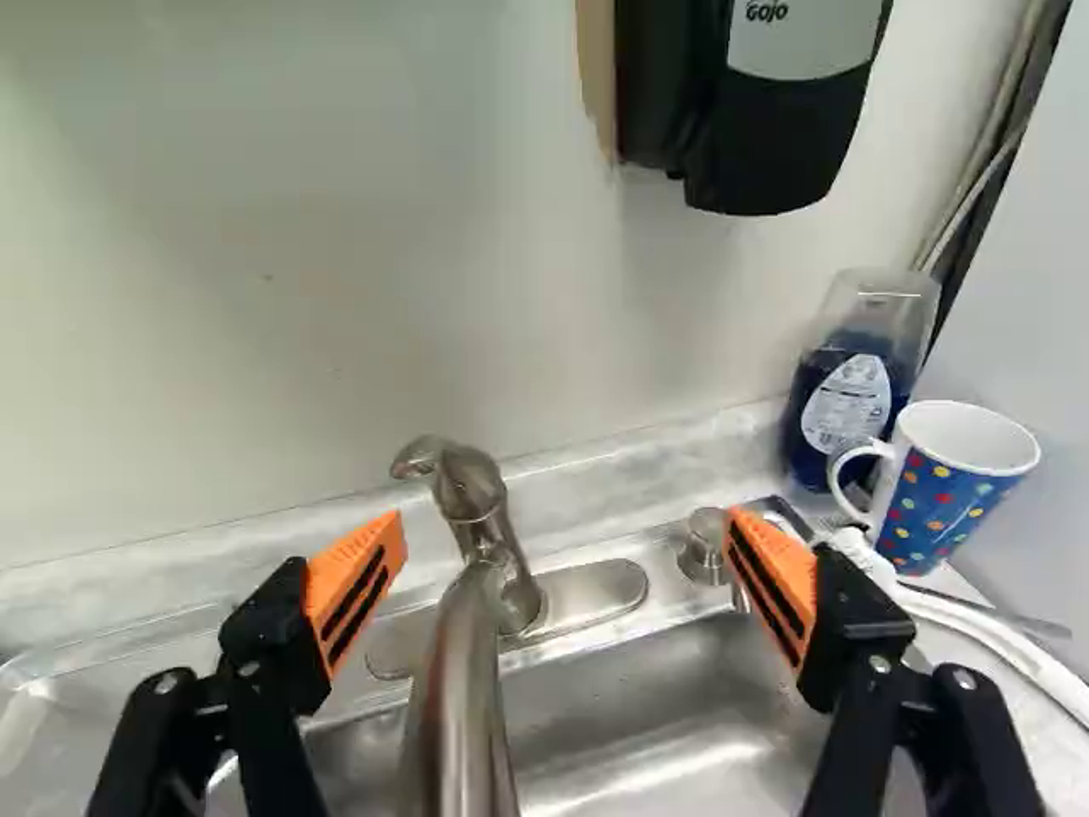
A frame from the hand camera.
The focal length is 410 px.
the blue soap bottle range from camera (cm) = 31.8
the blue soap bottle length (cm) = 20.6
